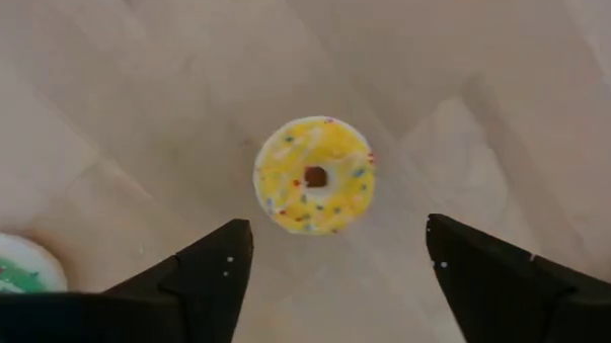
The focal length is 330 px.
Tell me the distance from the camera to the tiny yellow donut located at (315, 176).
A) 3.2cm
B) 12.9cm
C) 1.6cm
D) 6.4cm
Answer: B) 12.9cm
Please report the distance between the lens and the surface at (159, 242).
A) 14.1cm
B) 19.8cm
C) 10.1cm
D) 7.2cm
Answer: A) 14.1cm
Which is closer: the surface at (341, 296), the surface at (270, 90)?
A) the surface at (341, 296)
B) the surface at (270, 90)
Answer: B) the surface at (270, 90)
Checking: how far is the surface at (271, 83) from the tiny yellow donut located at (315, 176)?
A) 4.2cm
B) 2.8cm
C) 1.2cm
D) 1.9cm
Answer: A) 4.2cm
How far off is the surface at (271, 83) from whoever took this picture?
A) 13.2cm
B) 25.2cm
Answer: A) 13.2cm
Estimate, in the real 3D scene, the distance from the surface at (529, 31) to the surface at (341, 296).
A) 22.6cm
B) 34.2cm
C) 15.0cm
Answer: C) 15.0cm
